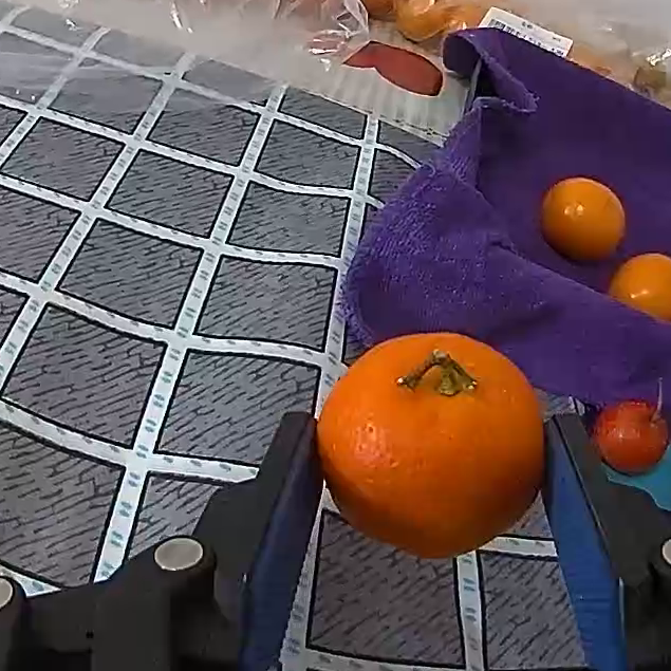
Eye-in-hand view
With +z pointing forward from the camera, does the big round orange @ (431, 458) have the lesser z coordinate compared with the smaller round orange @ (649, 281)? yes
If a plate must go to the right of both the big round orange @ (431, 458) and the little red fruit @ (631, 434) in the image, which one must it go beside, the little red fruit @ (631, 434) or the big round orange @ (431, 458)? the little red fruit
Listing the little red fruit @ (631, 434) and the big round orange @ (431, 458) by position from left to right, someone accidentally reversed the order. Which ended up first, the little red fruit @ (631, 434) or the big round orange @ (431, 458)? the little red fruit
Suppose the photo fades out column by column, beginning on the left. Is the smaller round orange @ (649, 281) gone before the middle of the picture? no
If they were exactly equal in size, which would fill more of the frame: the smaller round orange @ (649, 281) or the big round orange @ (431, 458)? the big round orange
